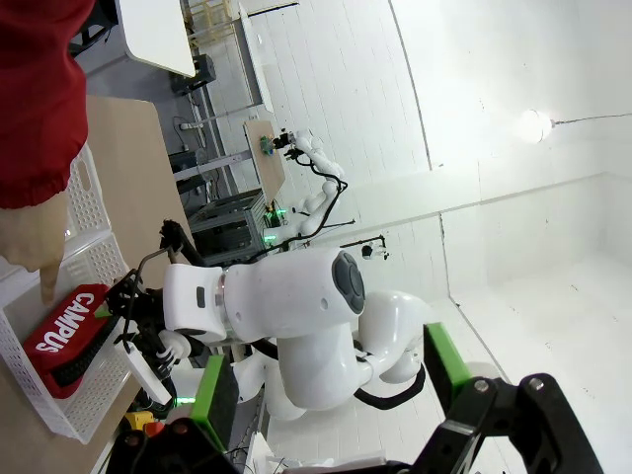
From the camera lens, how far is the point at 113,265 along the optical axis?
0.560 metres

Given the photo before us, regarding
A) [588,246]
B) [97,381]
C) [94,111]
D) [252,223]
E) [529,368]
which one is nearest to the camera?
[97,381]

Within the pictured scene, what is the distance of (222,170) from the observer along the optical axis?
374.3 centimetres

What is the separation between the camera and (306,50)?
3895 millimetres

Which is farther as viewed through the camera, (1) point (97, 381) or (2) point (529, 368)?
(2) point (529, 368)

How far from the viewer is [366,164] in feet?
14.420

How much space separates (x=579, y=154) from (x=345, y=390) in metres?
5.604

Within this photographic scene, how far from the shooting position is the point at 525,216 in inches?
181.70

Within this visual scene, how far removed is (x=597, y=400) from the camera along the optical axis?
240.4 cm

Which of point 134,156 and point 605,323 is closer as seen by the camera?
point 134,156

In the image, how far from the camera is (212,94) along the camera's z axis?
397.0cm

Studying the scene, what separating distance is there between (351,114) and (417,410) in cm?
340.9

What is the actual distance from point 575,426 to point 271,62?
14.794ft

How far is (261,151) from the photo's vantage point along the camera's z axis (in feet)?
8.064

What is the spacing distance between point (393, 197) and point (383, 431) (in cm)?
281.9

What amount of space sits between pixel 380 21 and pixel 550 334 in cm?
431.0

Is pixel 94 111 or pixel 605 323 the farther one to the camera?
pixel 605 323

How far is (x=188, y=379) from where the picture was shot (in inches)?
36.12

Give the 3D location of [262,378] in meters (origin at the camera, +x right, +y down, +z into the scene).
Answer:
(-0.151, 0.372, 0.931)

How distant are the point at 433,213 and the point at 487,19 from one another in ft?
9.120

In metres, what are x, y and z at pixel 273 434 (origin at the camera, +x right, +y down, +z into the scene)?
(-0.452, 1.962, 3.300)

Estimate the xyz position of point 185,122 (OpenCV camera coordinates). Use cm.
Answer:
(-137.9, -125.5, 343.8)

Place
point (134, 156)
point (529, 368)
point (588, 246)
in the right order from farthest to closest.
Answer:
point (588, 246)
point (529, 368)
point (134, 156)
